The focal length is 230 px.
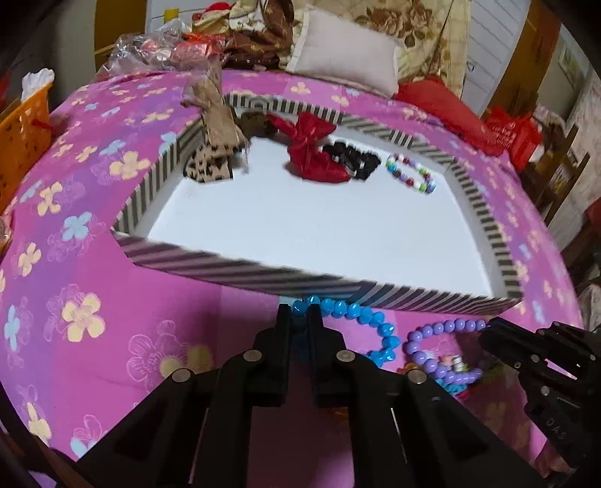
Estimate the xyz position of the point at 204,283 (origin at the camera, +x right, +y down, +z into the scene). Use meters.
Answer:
(-0.061, 0.020, 0.137)

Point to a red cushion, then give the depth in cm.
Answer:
(439, 105), 53.2 cm

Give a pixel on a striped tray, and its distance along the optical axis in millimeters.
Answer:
(240, 268), 118 millimeters

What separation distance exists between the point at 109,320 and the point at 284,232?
0.461 feet

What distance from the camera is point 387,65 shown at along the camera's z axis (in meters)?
0.608

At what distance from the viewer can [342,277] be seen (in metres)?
0.117

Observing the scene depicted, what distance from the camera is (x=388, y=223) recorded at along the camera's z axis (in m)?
0.199

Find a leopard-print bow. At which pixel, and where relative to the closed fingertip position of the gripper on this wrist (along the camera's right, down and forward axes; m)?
[210,165], offset (-0.077, -0.109, 0.048)

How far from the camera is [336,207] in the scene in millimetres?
195

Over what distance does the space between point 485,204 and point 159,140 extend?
0.396 meters

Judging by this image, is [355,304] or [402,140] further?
[402,140]

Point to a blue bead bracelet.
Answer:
[362,319]

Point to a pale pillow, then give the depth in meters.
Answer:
[349,60], 0.577 meters

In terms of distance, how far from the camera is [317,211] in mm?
188

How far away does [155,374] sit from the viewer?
0.098m

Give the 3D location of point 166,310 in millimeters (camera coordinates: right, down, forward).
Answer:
(-82, 36, 121)

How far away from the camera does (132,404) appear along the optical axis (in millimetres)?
83

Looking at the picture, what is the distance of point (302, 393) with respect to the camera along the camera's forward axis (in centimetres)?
11.2

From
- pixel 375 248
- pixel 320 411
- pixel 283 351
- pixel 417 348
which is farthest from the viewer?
pixel 375 248

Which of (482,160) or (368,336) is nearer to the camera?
(368,336)

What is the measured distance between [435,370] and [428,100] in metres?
0.794

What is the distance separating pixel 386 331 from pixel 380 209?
0.118 metres

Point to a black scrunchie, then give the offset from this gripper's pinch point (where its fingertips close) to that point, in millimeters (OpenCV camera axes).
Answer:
(351, 160), offset (51, -126, 83)
